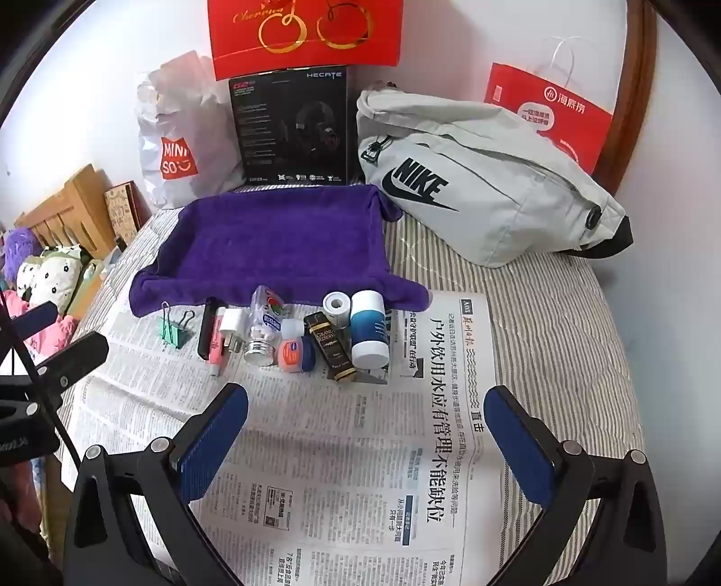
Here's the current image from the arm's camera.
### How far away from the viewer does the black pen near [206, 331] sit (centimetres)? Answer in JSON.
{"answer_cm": 27.5}

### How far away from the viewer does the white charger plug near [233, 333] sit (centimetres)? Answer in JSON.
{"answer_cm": 27.2}

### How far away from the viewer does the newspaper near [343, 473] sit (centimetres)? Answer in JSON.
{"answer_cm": 20.5}

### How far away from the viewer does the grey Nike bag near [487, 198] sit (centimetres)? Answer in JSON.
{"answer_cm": 29.3}

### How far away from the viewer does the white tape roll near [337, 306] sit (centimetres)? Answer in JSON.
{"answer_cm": 29.5}

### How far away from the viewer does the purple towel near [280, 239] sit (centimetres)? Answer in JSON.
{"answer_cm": 38.4}

